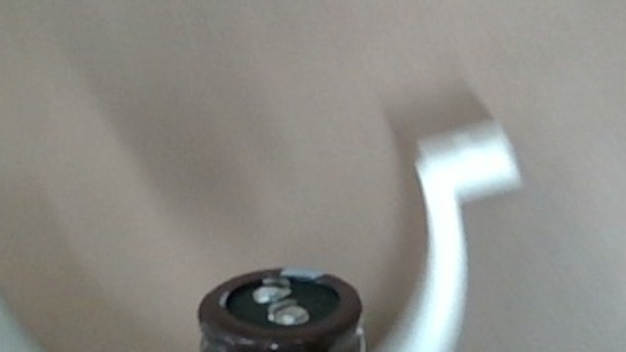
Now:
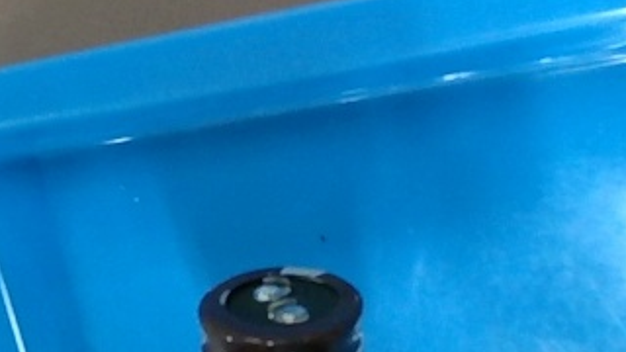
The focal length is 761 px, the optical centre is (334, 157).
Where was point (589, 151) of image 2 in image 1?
out of view
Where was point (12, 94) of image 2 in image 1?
out of view
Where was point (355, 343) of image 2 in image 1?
moved
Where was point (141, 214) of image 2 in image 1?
out of view
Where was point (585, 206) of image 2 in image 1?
out of view
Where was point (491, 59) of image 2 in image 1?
out of view
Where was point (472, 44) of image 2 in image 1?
out of view
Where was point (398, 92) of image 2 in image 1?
out of view
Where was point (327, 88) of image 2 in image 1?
out of view
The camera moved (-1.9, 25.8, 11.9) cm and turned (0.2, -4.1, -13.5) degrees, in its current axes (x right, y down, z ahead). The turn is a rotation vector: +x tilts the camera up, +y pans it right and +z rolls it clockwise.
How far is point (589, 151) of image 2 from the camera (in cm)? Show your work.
In image 1: out of view, so can't triangulate
Depth ≈ 17.3 cm
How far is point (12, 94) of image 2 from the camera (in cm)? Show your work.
In image 1: out of view, so can't triangulate
Depth ≈ 16.4 cm
